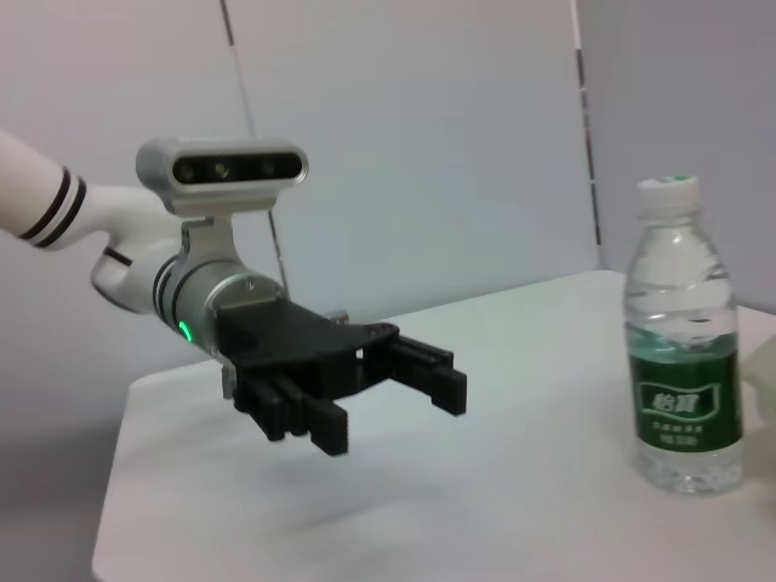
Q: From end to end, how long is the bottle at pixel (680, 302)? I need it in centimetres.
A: Around 18.1 centimeters
